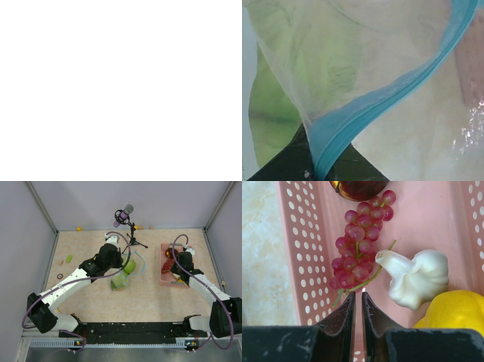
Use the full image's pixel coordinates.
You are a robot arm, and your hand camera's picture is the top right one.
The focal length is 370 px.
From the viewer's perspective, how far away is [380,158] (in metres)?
0.39

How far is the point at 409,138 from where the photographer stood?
0.41 meters

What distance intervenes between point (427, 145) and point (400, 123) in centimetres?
4.1

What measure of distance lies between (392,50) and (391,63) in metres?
0.01

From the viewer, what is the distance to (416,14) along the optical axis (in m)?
0.41

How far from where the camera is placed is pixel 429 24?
41.2 cm

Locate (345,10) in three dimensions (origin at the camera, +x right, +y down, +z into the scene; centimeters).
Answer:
(-2.0, -8.3, 38.5)

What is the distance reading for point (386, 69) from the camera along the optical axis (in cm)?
37.8

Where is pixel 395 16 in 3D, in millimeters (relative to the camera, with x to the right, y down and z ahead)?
(34, -80, 402)

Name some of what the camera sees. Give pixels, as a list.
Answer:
- zipper (365, 114)

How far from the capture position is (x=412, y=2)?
16.19 inches

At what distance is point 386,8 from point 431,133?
5.71 inches

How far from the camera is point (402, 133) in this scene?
404mm

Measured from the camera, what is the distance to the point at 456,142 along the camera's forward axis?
1.406 feet

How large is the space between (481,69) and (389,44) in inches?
4.00
